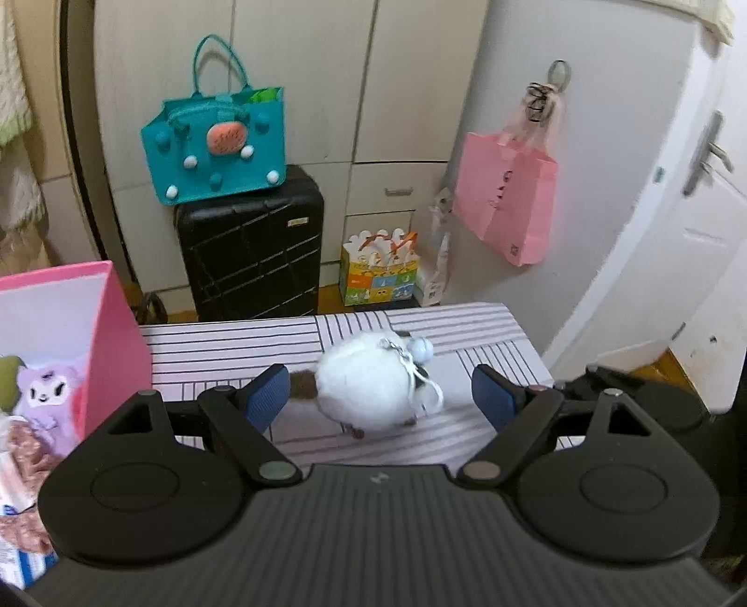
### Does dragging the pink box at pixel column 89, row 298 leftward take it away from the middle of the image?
Yes.

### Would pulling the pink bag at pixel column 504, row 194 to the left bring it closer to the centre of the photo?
Yes.

